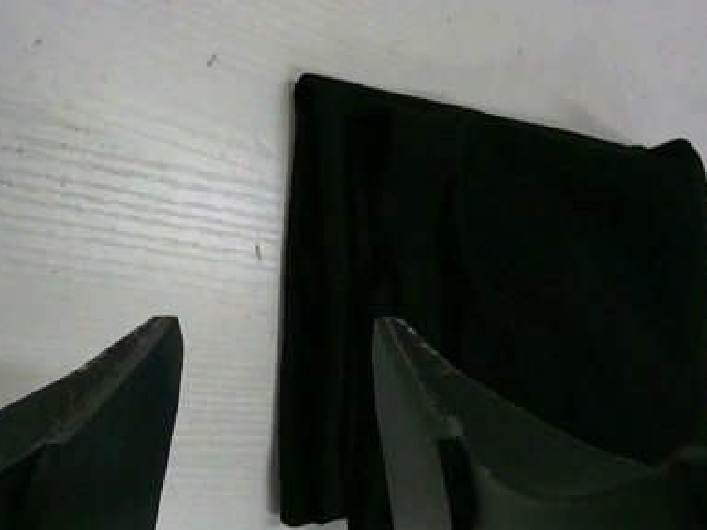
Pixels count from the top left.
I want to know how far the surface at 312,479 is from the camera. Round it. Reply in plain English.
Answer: 10 in.
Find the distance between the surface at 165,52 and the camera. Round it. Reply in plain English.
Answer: 9 in, roughly.
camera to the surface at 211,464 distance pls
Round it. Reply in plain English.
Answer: Its depth is about 9 in.
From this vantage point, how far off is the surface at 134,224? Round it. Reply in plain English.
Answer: Close to 9 in.
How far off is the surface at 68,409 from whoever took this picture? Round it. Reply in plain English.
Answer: Maybe 4 in.
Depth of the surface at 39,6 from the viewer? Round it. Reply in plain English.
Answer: Maybe 8 in.
